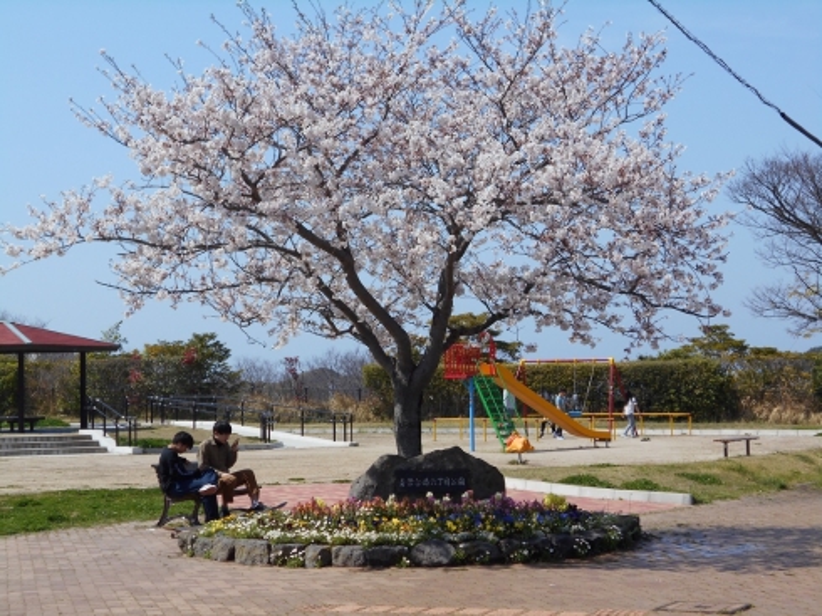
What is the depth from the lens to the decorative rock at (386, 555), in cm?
1107.8
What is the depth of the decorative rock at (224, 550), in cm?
1157.0
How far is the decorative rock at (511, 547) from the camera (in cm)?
1132.0
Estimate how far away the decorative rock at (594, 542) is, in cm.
1185.2
